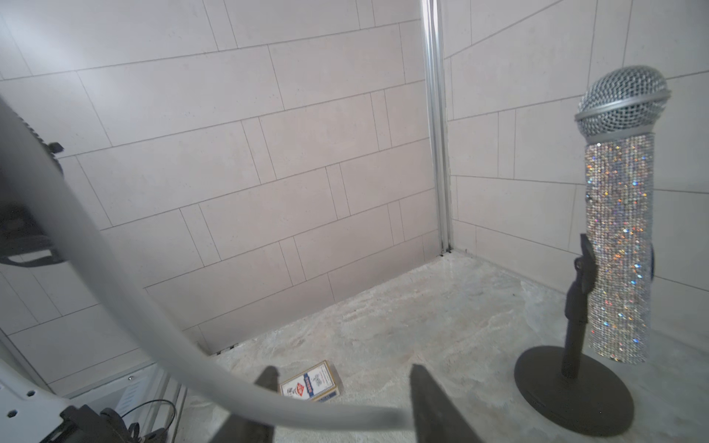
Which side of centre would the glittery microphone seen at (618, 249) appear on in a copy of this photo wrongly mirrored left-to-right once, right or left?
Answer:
Left
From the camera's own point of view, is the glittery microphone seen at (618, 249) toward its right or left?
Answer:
Right
